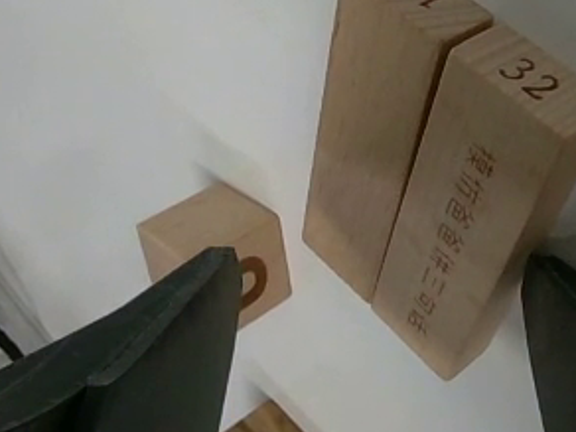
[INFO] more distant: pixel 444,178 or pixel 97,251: pixel 97,251
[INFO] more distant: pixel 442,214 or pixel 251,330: pixel 251,330
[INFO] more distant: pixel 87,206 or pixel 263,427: pixel 87,206
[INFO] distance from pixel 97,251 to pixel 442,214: 267 millimetres
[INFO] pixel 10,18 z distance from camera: 328 millimetres
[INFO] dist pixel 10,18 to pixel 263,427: 192 millimetres
